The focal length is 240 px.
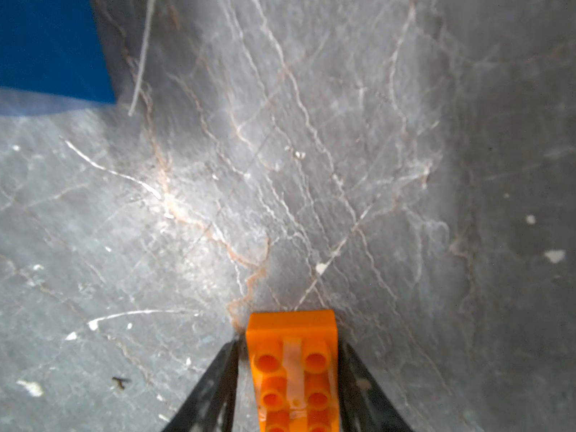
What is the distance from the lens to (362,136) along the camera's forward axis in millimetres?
71

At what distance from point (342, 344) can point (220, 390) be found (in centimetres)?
4.5

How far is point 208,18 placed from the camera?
0.211ft

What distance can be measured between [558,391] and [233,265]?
0.136 m

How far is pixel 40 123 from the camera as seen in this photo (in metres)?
0.074

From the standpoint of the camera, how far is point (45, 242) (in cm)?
8.6

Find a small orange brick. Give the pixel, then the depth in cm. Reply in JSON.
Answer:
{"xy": [294, 373], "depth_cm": 8.7}

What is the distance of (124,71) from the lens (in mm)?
69

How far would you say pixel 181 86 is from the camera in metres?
0.069

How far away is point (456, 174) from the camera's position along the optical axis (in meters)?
0.073

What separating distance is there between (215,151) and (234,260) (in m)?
0.035

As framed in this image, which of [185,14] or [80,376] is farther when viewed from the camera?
[80,376]

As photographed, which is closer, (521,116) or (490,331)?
(521,116)

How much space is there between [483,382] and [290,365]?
3.09 inches

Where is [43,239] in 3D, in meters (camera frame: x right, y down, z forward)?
(-0.086, 0.008, 0.086)

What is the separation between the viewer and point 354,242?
0.265 feet

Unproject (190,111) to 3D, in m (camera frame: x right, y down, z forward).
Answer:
(-0.029, -0.029, 0.071)
